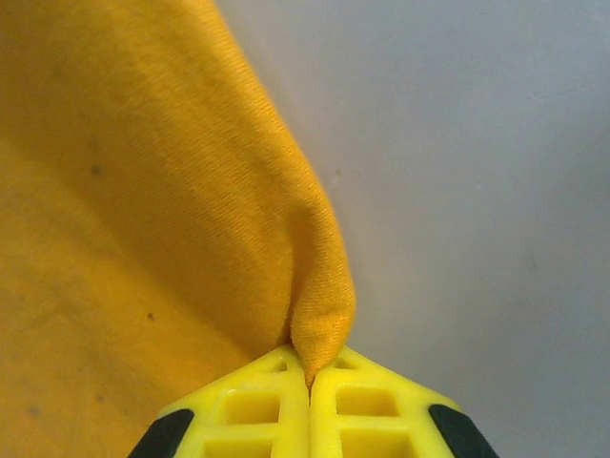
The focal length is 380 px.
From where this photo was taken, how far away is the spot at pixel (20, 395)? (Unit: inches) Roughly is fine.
4 in.
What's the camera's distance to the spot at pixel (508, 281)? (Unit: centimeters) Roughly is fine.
8 cm.
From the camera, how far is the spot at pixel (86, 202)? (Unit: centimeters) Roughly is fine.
9 cm.
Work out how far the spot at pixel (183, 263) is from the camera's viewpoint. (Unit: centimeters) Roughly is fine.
9 cm.
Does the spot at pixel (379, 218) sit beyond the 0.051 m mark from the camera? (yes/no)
Yes.
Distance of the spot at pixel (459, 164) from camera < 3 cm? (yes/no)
No.
